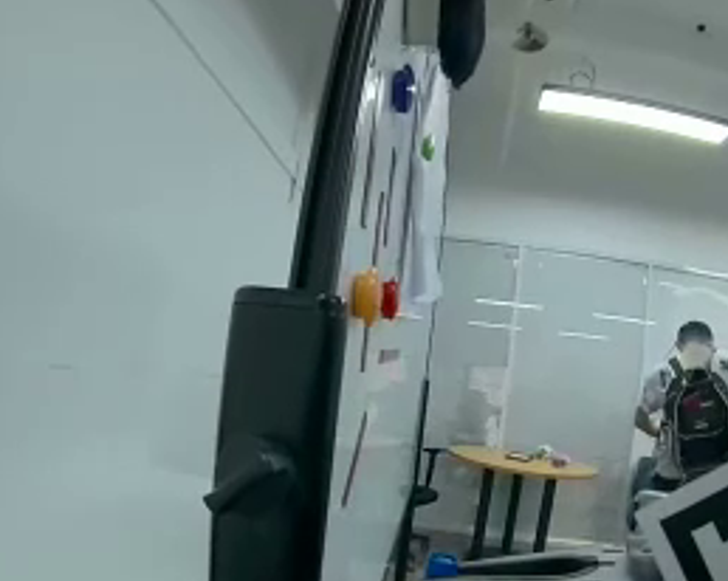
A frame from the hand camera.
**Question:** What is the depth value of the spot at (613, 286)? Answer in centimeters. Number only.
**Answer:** 322.7

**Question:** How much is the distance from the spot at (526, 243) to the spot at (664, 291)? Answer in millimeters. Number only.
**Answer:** 1240

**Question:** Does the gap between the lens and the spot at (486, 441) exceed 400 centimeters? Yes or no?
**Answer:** no

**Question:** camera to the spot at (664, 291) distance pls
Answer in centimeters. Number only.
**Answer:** 311.5

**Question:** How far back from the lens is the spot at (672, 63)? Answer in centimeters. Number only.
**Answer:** 274.7

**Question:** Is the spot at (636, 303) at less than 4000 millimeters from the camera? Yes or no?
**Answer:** yes

